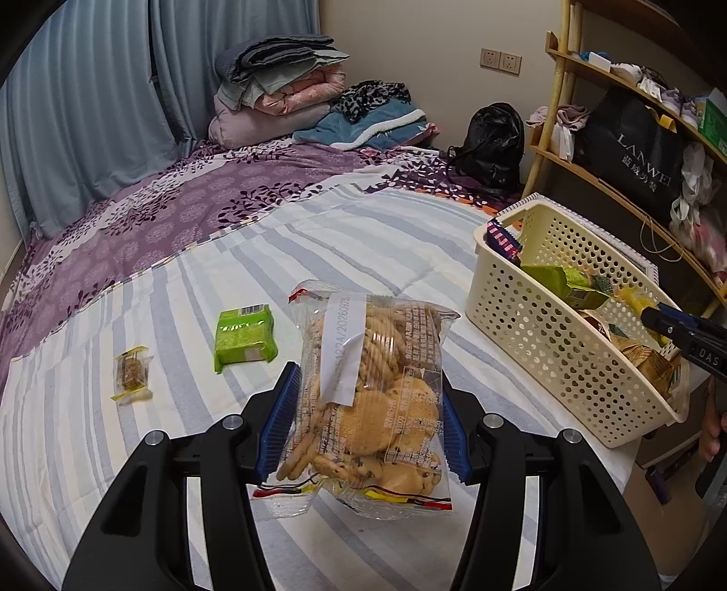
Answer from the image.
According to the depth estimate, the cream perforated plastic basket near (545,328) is 21.0 cm from the camera.
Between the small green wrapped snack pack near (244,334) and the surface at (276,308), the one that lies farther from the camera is the surface at (276,308).
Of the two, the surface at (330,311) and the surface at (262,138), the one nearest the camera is the surface at (330,311).
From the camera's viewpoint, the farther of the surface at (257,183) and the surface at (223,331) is the surface at (257,183).
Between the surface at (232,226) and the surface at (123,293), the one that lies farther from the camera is the surface at (232,226).
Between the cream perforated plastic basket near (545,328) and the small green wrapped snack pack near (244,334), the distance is 29.0 cm.
